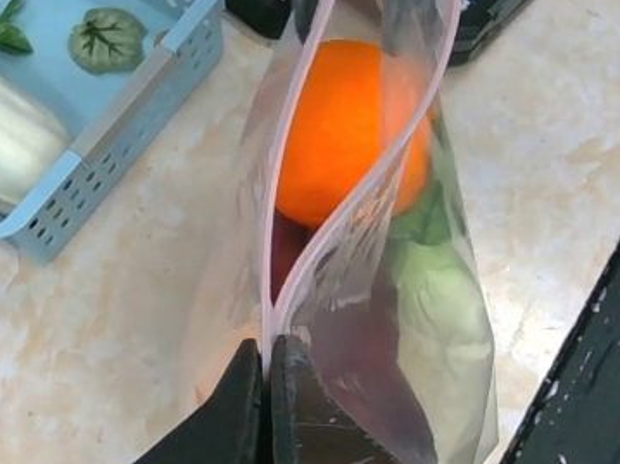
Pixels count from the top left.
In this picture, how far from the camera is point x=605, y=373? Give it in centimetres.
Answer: about 44 centimetres
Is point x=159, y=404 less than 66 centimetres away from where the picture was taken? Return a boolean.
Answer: true
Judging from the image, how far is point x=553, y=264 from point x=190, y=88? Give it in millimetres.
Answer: about 258 millimetres
